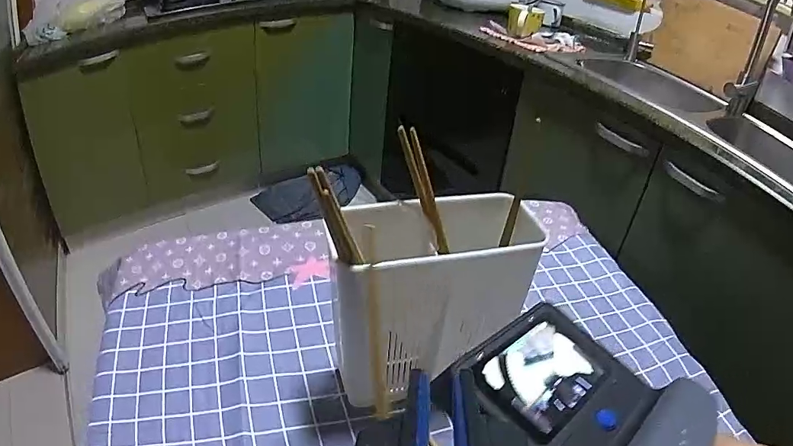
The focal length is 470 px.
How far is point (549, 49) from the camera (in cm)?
110.6
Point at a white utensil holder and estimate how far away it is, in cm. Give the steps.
Pixel: (435, 305)
Edge pixels: (332, 308), (528, 291)
Apparent size = √((528 - 332)² + (308 - 291)²) = 197 px
Physical size ≈ 13.8 cm
Distance = focal length · physical size / apparent size = 470 · 13.8 / 197 = 32.9 cm
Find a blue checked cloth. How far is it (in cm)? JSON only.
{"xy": [219, 398], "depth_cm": 35.8}
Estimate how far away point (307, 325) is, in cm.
43.6
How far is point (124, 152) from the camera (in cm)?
137.0
